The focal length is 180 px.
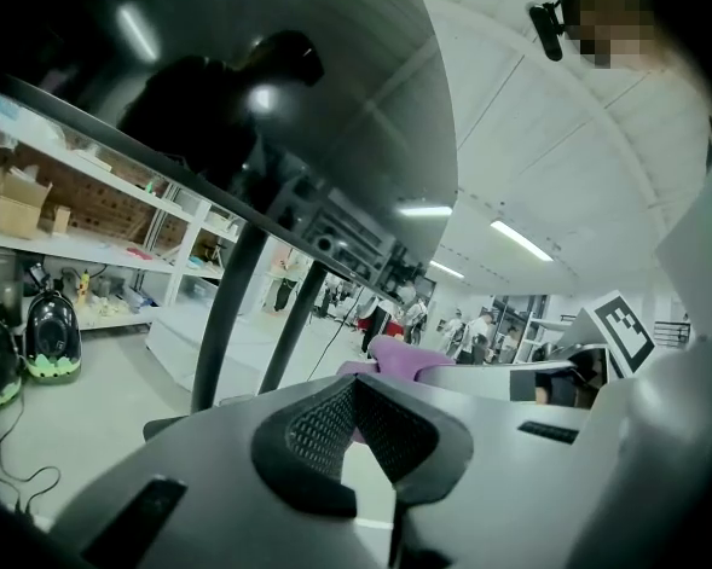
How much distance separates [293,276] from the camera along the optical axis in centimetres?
387.8

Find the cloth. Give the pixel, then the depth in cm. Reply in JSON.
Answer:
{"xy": [407, 356], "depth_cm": 13.2}

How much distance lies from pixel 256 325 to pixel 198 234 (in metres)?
1.508

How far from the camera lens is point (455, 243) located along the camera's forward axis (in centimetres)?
367.3

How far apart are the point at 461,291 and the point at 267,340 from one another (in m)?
5.254

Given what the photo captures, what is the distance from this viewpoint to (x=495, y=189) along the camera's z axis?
1.904 m

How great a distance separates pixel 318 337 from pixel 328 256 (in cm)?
321.0

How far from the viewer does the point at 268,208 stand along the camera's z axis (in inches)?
7.58

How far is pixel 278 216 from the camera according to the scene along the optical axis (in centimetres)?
20.7

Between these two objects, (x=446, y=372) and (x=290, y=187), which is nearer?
(x=446, y=372)

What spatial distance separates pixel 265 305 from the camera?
11.816 ft

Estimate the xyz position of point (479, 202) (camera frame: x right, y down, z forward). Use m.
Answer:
(1.835, -1.225, 2.295)

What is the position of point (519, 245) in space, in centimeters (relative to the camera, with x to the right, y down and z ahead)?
(283.7, -67.7, 253.4)

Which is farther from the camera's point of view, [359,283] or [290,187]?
[359,283]

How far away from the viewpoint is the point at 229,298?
28.0 cm

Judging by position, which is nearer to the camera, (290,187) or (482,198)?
(290,187)

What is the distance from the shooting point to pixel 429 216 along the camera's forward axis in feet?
2.139

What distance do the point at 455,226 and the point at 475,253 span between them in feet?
3.289
